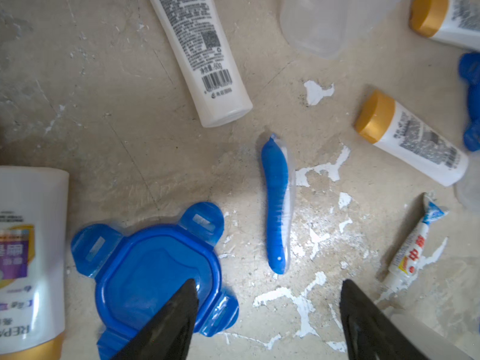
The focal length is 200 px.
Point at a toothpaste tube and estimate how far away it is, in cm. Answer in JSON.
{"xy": [403, 266], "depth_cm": 19.7}
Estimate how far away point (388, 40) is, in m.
0.20
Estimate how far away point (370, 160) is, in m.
0.20
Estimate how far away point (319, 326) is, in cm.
19.5
